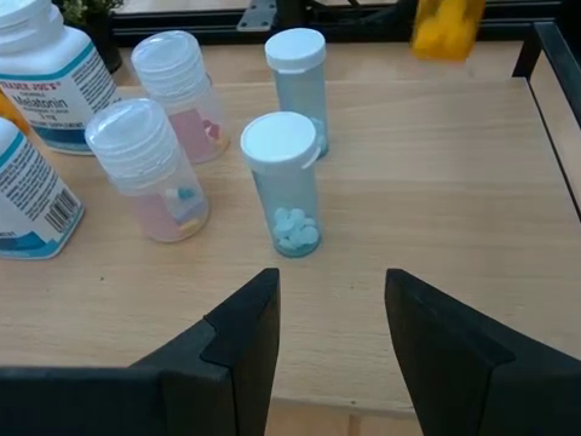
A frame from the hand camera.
> If only the left half of the picture were kept, would the white bottle located at (45, 67) be cropped out?
no
> To slide the white bottle located at (45, 67) toward the pale blue-grey bottle located at (295, 47), which way should I push it, left or right, from the camera's view?
right
